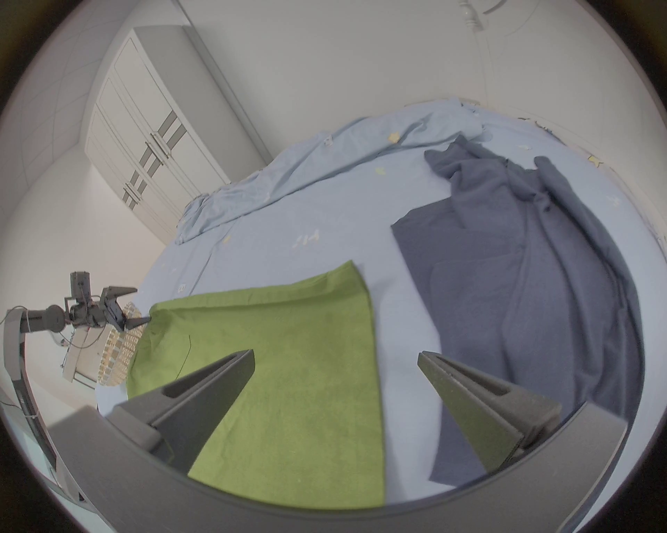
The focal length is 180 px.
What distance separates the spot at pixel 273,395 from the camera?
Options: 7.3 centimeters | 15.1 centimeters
15.1 centimeters
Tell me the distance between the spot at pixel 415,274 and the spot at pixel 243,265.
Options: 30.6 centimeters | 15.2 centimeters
30.6 centimeters
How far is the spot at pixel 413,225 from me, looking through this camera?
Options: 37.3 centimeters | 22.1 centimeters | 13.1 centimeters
22.1 centimeters
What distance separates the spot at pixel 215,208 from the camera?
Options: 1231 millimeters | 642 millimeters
642 millimeters
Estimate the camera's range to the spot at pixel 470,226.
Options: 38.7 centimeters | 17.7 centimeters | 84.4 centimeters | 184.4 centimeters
17.7 centimeters
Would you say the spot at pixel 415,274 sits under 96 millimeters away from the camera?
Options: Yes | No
No
